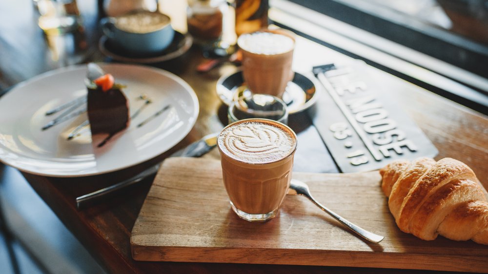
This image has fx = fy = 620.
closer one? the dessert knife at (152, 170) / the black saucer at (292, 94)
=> I'd say the dessert knife.
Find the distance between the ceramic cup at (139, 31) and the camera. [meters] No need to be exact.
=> Close to 0.93 m.
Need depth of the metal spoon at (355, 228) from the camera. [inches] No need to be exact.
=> Its depth is about 24 in.
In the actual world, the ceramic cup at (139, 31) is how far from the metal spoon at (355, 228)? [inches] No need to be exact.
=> Around 19 in, point to point.
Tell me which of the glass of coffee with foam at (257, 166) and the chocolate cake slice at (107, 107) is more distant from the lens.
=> The farther one is the chocolate cake slice.
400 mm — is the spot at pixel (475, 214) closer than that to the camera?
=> no
